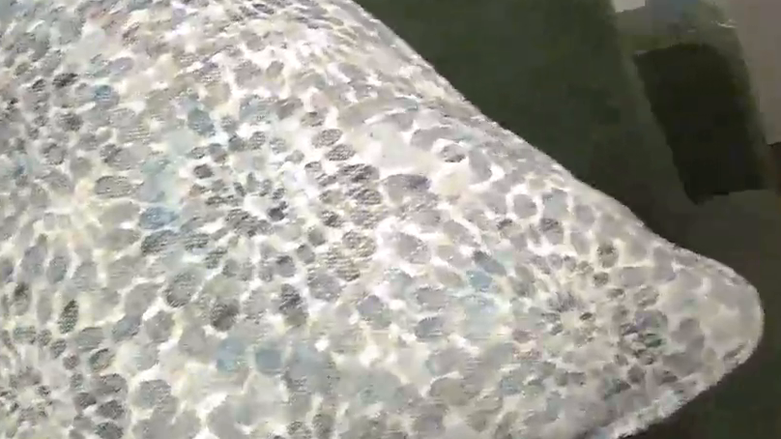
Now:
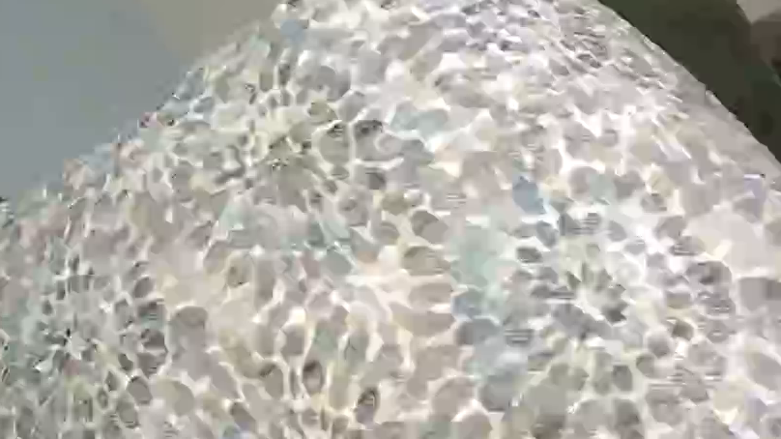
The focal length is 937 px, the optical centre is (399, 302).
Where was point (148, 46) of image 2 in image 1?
out of view
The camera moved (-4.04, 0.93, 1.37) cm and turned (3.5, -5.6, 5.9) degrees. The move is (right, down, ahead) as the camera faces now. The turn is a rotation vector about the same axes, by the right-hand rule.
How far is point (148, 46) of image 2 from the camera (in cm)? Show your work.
Match in image 1: out of view, so can't triangulate
Estimated depth ≈ 167.2 cm
